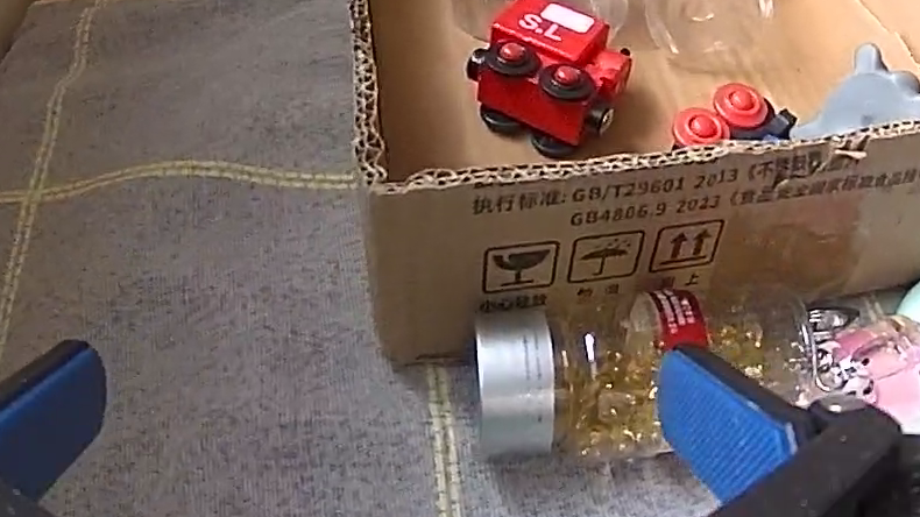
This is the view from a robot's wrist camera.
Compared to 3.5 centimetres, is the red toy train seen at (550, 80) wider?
Yes
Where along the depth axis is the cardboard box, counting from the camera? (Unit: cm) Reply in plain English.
21.5 centimetres.
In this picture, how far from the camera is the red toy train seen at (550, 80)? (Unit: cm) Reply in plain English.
28.7 centimetres, roughly.
